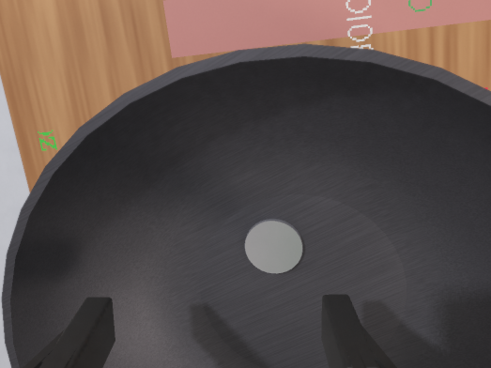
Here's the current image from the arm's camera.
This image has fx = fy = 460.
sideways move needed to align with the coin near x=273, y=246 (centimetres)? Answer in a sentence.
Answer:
The lateral shift required before the jaws line up with the coin near x=273, y=246 is 1.9 centimetres to the right.
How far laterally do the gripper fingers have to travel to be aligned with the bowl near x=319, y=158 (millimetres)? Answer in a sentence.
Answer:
The side-to-side move that centers the gripper on the bowl near x=319, y=158 is 34 millimetres to the right.
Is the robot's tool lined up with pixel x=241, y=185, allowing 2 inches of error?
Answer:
Yes.
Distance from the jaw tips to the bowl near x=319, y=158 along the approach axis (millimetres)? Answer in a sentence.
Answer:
The approach-axis offset between the TCP and the bowl near x=319, y=158 is 31 millimetres.
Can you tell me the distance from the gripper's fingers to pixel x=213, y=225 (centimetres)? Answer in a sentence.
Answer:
The distance separating pixel x=213, y=225 from the fingertips is 4.3 centimetres.
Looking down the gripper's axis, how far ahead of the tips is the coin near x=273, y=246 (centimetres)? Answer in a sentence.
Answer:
The remaining forward travel before the fingers are even with the coin near x=273, y=246 is 3.6 centimetres.
